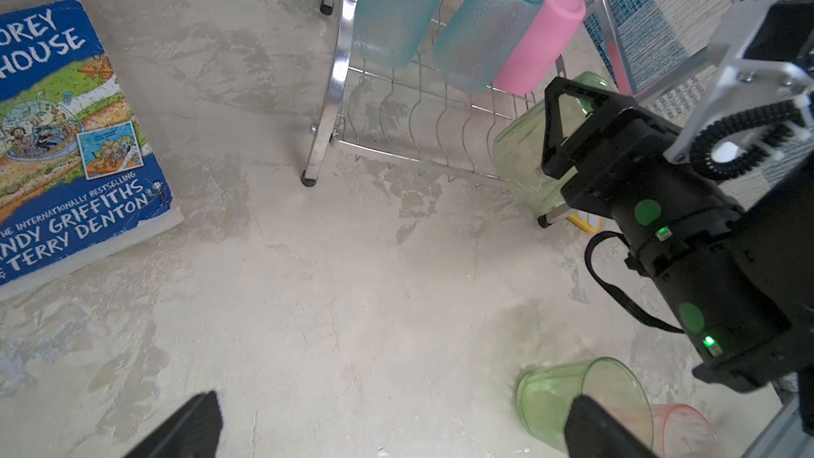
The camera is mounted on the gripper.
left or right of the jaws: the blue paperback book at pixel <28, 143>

left

